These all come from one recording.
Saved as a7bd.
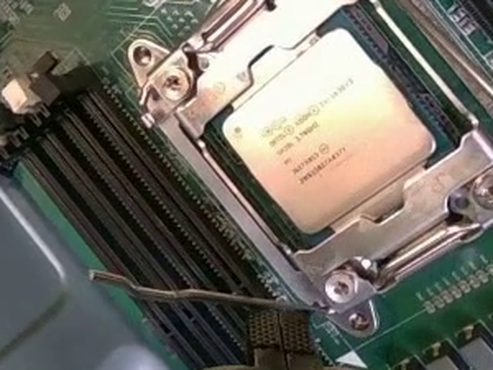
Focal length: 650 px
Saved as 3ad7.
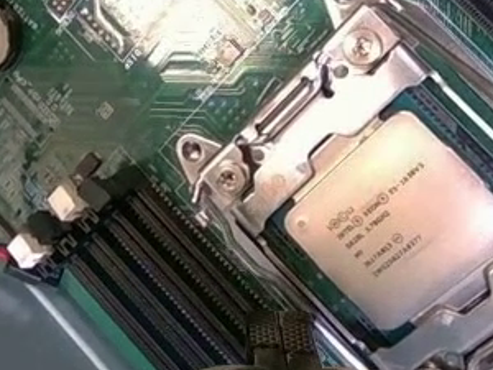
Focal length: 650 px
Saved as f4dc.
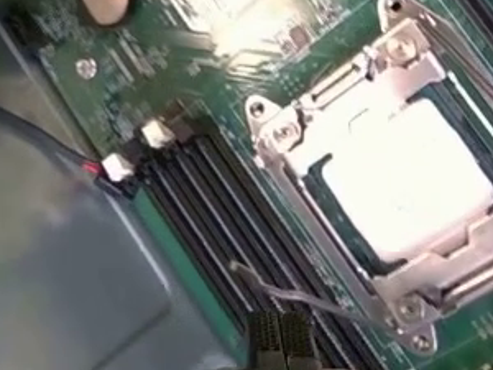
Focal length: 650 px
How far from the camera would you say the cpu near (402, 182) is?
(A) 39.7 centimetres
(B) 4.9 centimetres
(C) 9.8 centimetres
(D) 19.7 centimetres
(D) 19.7 centimetres
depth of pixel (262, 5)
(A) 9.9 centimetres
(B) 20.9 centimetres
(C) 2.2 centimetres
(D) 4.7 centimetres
(B) 20.9 centimetres
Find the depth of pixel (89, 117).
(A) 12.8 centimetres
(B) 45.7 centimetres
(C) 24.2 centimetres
(C) 24.2 centimetres
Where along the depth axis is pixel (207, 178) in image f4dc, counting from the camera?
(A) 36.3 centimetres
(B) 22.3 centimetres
(B) 22.3 centimetres
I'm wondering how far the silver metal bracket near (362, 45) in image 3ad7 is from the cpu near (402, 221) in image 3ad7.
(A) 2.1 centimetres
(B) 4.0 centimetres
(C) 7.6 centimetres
(B) 4.0 centimetres
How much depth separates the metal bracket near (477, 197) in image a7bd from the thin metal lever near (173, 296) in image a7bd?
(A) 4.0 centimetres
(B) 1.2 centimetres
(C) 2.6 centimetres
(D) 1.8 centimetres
(A) 4.0 centimetres
